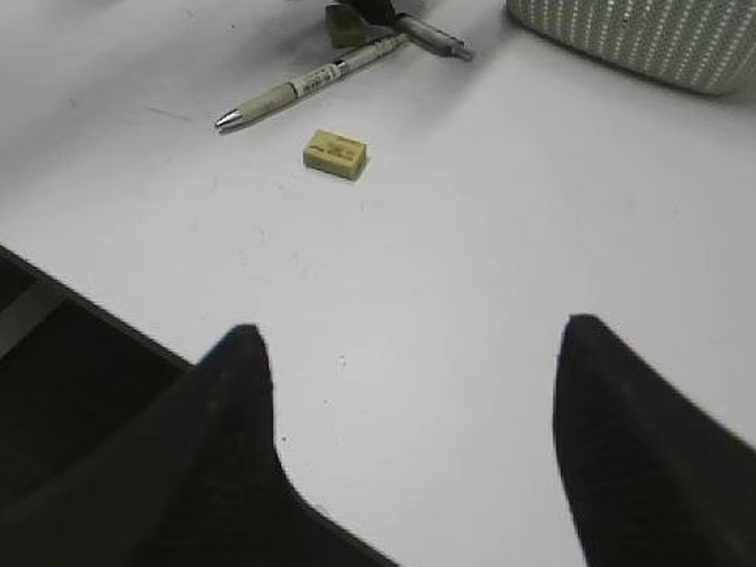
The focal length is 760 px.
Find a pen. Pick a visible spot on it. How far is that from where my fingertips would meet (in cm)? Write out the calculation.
Where the fingertips would meet: pixel (417, 379), depth: about 12.1 cm
Pen: pixel (305, 85), depth: about 47.8 cm
Ahead = object depth - fingertip depth = 47.8 - 12.1 = 35.7 cm
Right of the fingertips: about -7.3 cm
Down from the fingertips: about -10.8 cm
Distance = sqrt(ahead^2 + right^2 + down^2) = sqrt(35.7^2 + (-7.3)^2 + (-10.8)^2) = 38.0 cm
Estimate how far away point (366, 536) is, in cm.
32.2
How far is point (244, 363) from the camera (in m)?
0.102
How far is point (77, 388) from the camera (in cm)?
107.8
